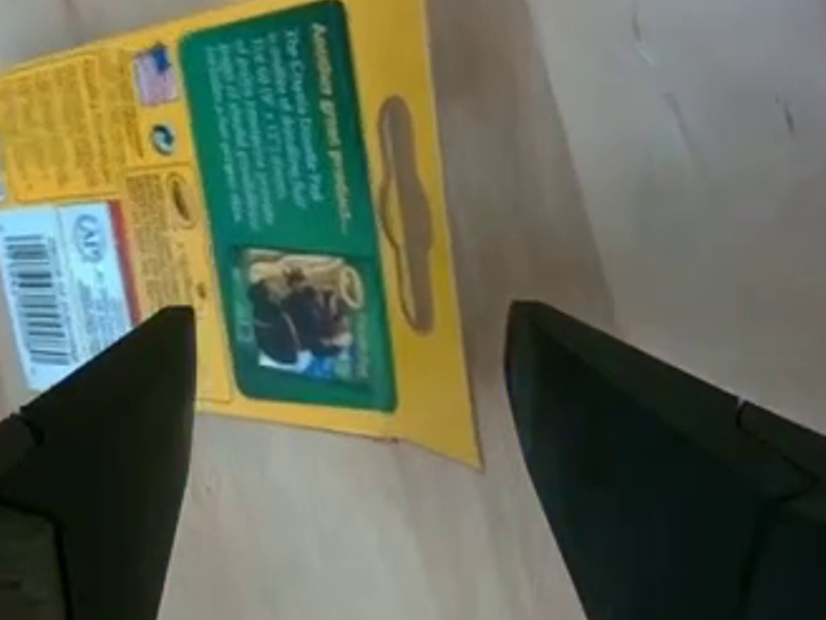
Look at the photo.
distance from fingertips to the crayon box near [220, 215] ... 43 millimeters.
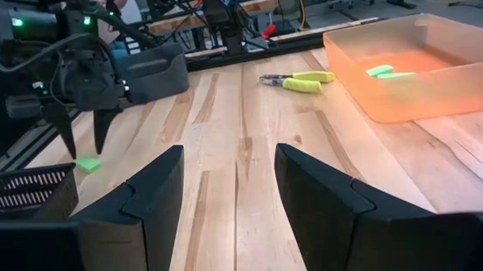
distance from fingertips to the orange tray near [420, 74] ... 327 millimeters.
